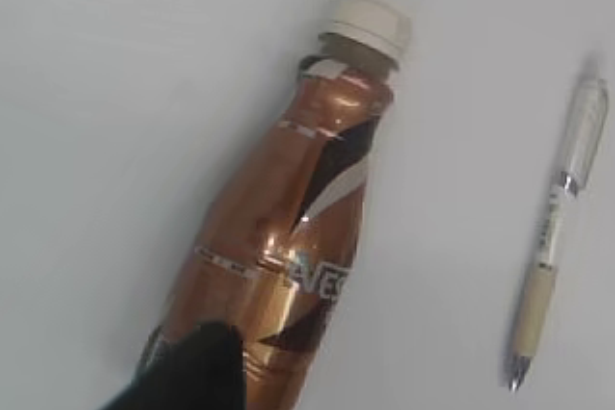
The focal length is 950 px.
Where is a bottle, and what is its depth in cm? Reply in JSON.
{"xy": [282, 241], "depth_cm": 32.7}
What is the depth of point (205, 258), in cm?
33.2
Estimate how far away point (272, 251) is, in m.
0.326
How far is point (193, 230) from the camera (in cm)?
37.3
